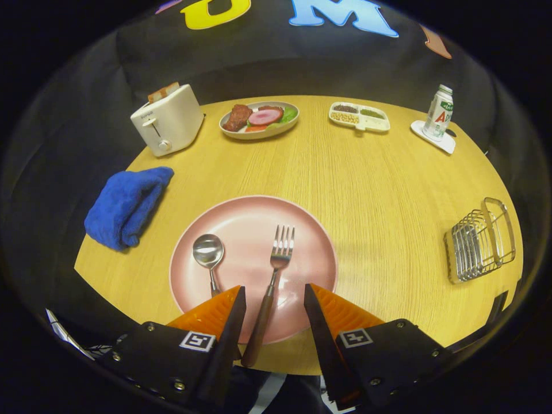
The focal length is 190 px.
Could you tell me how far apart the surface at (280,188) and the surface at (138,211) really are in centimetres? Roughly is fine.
25
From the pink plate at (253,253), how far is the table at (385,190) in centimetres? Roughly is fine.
23
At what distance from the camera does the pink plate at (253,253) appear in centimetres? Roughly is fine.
23
